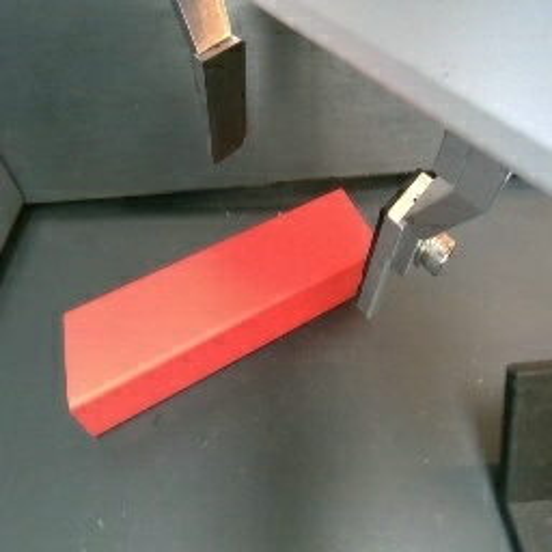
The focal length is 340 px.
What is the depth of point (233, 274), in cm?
16.2
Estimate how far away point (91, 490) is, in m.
0.141
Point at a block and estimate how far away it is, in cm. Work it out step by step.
Pixel: (145, 341)
Edge pixels: (68, 380), (369, 230)
Apparent size = √((369 - 68)² + (380 - 230)²) = 336 px
True size ≈ 14.7 cm
Distance from the camera = focal length × true size / apparent size = 340 × 14.7 / 336 = 14.9 cm
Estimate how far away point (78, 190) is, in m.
0.218
